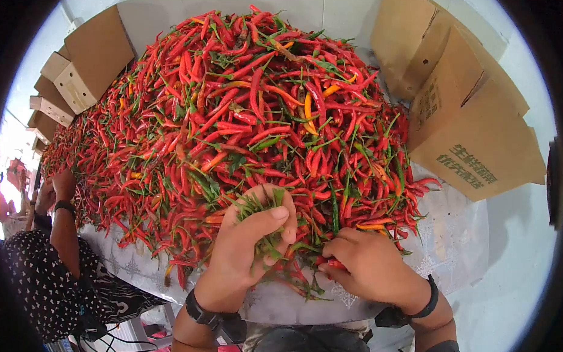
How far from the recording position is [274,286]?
0.252 metres

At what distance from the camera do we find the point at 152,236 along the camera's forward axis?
0.287 metres

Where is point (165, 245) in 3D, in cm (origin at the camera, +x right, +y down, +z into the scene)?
(-20.4, 11.9, 26.3)

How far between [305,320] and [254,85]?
0.354 metres

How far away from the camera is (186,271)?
264mm

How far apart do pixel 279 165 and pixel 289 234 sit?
0.115m

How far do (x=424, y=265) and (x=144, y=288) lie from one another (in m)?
0.554

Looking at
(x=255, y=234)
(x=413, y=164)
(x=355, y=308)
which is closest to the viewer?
(x=255, y=234)

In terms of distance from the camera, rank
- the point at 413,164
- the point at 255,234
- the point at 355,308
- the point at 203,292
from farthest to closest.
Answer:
the point at 413,164, the point at 355,308, the point at 203,292, the point at 255,234

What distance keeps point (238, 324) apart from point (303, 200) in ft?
0.596

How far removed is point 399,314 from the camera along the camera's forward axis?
17.6cm

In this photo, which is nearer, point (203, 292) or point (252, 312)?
point (203, 292)

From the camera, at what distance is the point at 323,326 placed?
1.048 ft

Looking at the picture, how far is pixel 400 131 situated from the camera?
32.7cm

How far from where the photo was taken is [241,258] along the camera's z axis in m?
0.149

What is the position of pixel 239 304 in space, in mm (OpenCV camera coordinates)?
(-54, 163, 192)

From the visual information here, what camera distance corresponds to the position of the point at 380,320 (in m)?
0.186

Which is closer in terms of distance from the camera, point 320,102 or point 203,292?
point 203,292

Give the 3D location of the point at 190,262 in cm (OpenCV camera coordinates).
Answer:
(-15.5, 14.6, 26.5)

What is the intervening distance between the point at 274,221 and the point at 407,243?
0.272 meters

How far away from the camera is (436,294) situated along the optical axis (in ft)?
0.509

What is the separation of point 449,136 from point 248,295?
1.385 feet

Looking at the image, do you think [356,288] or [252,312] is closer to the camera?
[356,288]
